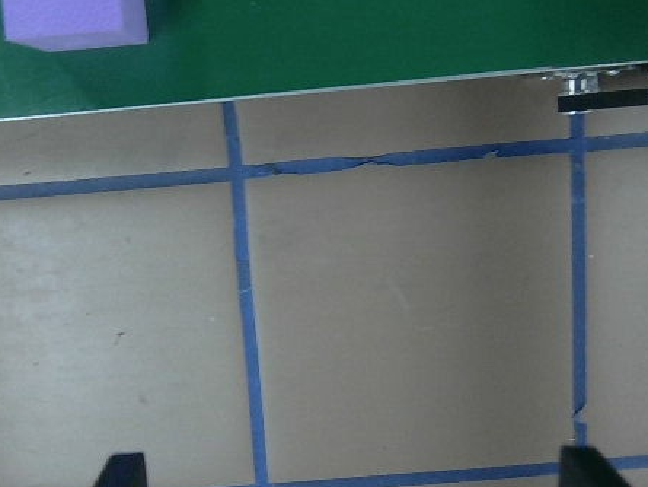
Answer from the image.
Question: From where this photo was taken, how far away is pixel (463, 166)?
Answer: 47.8 centimeters

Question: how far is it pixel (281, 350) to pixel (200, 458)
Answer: 10.6 centimeters

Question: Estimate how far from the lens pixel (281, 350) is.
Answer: 49.9 centimeters

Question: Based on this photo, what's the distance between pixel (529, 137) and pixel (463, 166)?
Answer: 5.0 centimeters

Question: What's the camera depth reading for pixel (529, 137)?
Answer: 47.5 centimeters

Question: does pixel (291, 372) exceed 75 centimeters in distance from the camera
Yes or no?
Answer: No

